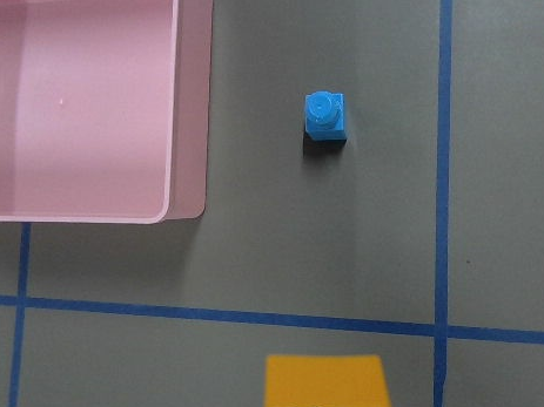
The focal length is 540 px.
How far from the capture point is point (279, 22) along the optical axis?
49.6 centimetres

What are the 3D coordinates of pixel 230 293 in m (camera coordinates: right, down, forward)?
(-0.037, 0.080, 0.487)

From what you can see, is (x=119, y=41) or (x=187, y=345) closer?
(x=187, y=345)

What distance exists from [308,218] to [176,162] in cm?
12.8

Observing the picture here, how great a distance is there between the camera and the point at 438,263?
0.447m

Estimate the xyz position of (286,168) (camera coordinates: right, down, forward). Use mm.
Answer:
(13, -32, 484)

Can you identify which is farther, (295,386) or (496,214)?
(496,214)

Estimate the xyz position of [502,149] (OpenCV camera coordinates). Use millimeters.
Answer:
(189, -44, 442)

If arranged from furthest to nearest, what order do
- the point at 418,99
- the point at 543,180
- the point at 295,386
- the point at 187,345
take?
the point at 187,345 → the point at 418,99 → the point at 543,180 → the point at 295,386

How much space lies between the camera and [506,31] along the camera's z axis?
448mm

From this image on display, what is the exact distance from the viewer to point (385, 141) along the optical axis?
1.526ft

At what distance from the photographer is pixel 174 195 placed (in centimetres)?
41.2

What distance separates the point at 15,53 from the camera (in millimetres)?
560

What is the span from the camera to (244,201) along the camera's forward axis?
0.490m

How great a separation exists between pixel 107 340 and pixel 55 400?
0.252 ft

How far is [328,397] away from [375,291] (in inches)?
12.56

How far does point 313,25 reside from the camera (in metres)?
0.488

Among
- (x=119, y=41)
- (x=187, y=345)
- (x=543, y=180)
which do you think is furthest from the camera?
(x=119, y=41)

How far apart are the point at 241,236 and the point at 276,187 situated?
0.178ft

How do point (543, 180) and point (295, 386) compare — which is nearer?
point (295, 386)

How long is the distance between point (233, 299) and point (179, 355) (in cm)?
7.1

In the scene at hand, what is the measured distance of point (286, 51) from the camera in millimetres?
492

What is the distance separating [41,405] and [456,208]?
420mm
